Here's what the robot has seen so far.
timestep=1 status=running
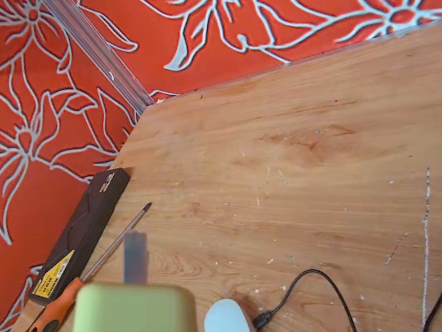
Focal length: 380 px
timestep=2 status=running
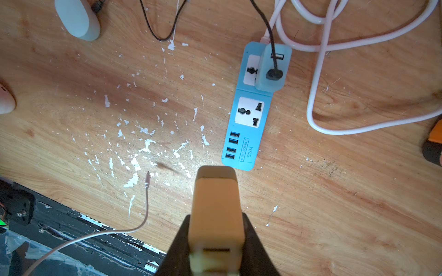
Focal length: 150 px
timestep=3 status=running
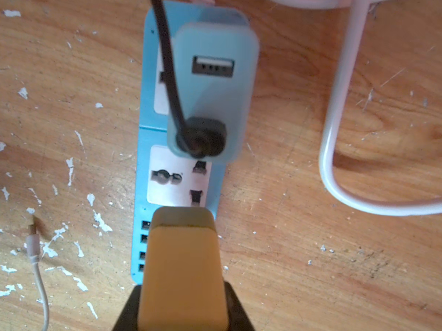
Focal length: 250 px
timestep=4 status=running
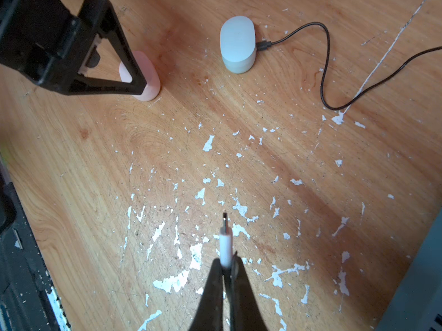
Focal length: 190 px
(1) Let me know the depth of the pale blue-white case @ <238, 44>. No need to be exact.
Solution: Roughly 21cm.
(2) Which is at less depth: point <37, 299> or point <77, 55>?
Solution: Point <77, 55>, by the look of it.
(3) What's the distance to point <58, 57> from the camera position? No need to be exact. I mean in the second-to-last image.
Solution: It's roughly 14cm from the lens.
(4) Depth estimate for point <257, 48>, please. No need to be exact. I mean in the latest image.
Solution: Its depth is about 23cm.
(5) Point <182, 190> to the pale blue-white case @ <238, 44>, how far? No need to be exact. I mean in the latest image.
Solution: My estimate is 17cm.
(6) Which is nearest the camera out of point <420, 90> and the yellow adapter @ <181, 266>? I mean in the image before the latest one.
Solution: The nearer one is the yellow adapter @ <181, 266>.
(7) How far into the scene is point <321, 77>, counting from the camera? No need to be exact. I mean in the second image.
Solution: Point <321, 77> sits about 22cm away.
